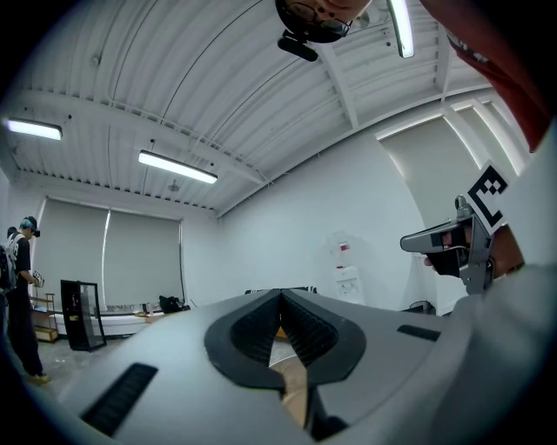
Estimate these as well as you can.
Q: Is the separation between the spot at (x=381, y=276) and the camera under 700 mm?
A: no
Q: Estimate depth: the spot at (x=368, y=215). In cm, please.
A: Roughly 146 cm.
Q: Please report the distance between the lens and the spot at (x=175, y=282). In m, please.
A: 1.85 m, roughly.
